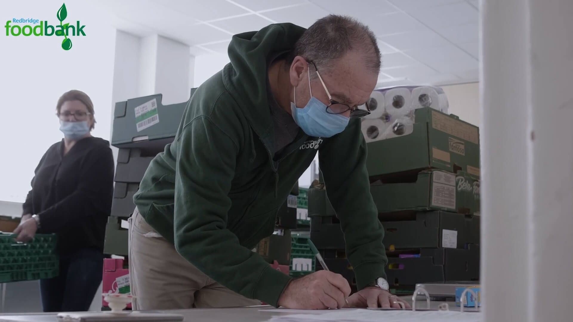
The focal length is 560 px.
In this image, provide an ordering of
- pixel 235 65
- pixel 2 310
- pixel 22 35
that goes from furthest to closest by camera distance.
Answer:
pixel 22 35 > pixel 2 310 > pixel 235 65

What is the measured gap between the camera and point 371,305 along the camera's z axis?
1184 mm

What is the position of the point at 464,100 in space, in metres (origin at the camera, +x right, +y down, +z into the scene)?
(2.23, -0.76, 7.04)

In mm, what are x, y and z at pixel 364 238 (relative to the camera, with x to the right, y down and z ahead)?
(190, 188, 1366)

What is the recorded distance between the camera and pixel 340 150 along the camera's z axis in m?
1.43

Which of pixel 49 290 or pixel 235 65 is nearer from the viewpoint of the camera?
pixel 235 65

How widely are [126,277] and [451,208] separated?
128 centimetres

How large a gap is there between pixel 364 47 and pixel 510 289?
93cm

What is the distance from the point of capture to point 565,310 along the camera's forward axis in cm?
26

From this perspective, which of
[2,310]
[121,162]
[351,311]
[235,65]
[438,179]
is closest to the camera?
[351,311]

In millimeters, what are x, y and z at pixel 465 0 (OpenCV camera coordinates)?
(1446, -1299, 4535)

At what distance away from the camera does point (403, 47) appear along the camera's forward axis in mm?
5738

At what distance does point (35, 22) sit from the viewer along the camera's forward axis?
4.55 metres

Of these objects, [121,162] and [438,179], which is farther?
[121,162]

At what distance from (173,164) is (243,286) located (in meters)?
0.38

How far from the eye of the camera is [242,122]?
115 cm

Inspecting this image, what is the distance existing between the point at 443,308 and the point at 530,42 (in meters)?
0.84

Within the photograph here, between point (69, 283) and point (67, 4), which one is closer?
point (69, 283)

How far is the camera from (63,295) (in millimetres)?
2605

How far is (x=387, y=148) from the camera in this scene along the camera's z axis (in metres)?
2.05

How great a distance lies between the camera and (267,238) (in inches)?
85.4

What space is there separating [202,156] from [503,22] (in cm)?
82

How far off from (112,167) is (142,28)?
9.84 feet
